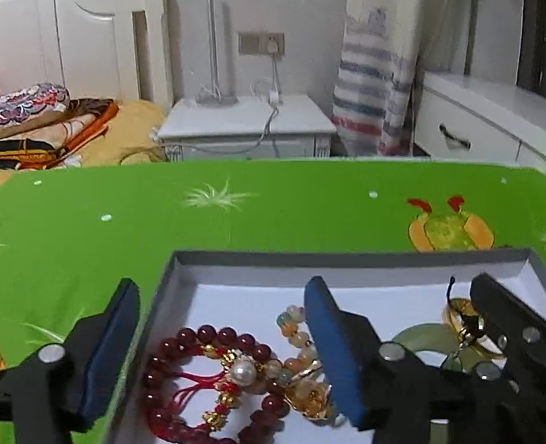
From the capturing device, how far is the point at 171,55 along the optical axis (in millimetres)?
1167

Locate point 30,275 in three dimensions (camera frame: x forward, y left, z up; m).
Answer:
(0.234, 0.197, -0.048)

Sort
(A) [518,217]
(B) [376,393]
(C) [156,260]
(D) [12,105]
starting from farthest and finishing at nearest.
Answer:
(D) [12,105]
(A) [518,217]
(C) [156,260]
(B) [376,393]

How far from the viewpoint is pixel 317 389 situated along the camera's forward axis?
0.16 metres

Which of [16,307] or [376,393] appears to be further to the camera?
[16,307]

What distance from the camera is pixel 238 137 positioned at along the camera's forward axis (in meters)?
0.96

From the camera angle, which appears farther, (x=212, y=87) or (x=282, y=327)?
(x=212, y=87)

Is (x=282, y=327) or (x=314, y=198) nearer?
(x=282, y=327)

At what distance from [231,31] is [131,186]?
103.2 cm

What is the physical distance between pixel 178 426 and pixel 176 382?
1.32 inches

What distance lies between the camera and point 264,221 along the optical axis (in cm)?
31.8

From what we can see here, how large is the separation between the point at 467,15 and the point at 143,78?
1.14m

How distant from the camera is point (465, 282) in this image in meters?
0.24

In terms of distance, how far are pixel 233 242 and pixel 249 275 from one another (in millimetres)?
60

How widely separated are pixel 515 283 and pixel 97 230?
377 millimetres

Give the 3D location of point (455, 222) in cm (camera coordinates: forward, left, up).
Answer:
(32.2, -18.7, -0.3)

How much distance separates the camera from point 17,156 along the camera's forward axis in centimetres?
76.0

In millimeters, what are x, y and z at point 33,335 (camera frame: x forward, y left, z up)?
(187, 159, -82)

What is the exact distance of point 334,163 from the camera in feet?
1.37

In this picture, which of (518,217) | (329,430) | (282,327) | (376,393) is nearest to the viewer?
(376,393)

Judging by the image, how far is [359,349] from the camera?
0.08 m

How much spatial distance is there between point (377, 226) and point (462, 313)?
13.7cm

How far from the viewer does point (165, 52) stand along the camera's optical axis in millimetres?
1131
